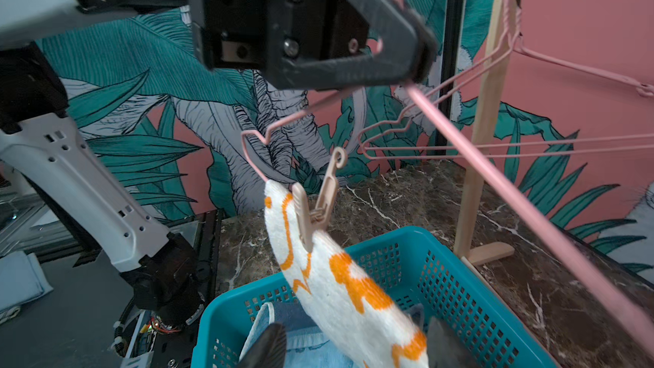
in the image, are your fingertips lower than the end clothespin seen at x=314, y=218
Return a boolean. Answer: True
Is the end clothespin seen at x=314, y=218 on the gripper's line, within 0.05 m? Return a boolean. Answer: True
